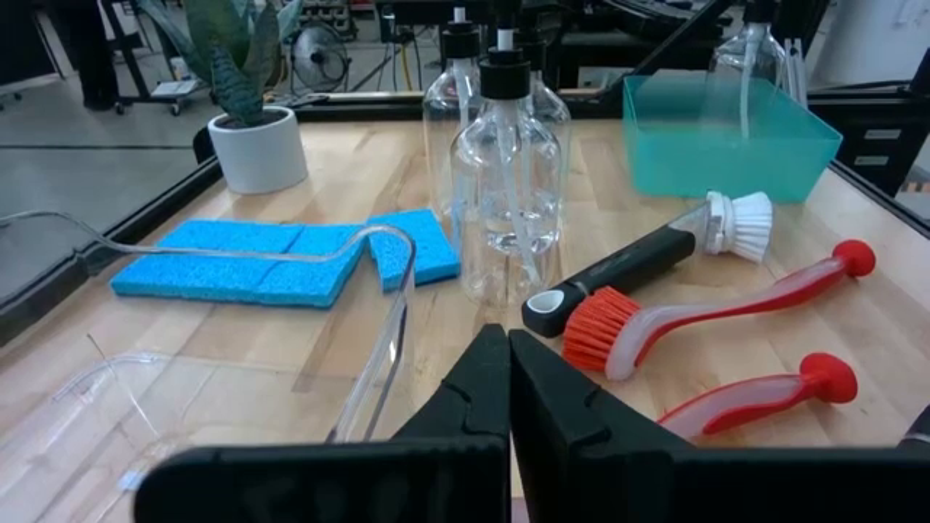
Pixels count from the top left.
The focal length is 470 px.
Okay so which is closer to the fingers, the red-handled brush at (615,329) or the brush handle at (631,268)?
The red-handled brush
how far sideways is the blue sponge at (438,260) from the tool tip
Measure in cm.
3.7 centimetres left
fingertips to the blue sponge at (438,260), forward component along the tool axis only (cm)?
27.7 centimetres
